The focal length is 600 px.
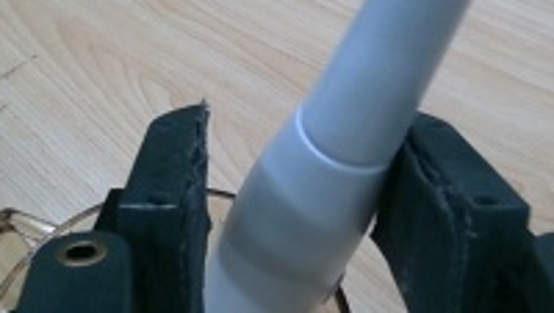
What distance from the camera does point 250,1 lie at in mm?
343

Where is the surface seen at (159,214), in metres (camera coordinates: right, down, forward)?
(-0.014, 0.007, 0.071)

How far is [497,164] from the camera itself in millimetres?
269

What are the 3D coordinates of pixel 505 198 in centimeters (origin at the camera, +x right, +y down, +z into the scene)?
(2.7, 0.5, 7.3)

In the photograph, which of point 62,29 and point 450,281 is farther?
point 62,29

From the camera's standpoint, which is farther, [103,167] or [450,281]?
[103,167]

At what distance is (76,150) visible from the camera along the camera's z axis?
27.9 cm

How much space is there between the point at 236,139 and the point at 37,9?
0.520 feet

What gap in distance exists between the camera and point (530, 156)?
0.27m

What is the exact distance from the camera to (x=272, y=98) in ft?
0.97

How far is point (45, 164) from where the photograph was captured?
274 millimetres

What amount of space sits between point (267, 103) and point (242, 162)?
36 millimetres

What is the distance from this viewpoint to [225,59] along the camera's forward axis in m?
0.31

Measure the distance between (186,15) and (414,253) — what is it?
10.94 inches

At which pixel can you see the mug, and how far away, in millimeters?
(4, 253), 247 millimeters

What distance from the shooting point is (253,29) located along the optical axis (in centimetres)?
32.8

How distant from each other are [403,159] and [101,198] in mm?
200

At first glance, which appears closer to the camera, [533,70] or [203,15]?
[533,70]
